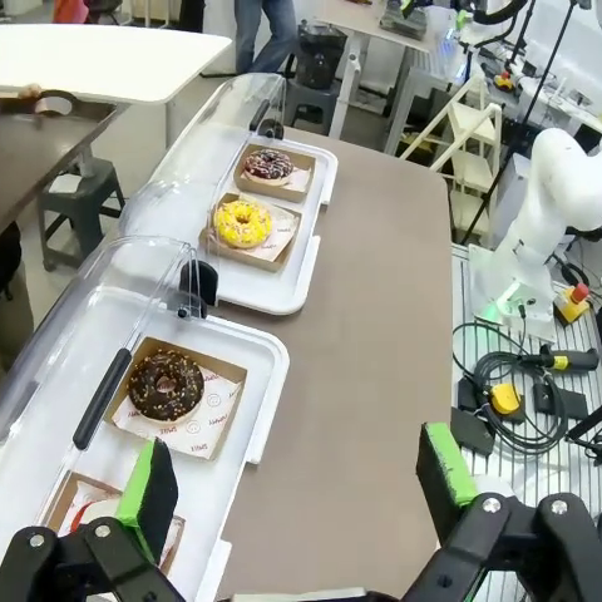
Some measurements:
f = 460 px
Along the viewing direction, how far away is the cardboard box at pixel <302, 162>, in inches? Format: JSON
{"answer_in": 35.1}
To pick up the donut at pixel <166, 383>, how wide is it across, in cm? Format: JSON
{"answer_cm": 9.2}
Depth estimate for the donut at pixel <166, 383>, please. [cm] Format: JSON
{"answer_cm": 54.9}
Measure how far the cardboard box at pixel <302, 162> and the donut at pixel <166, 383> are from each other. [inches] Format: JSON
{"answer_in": 21.9}
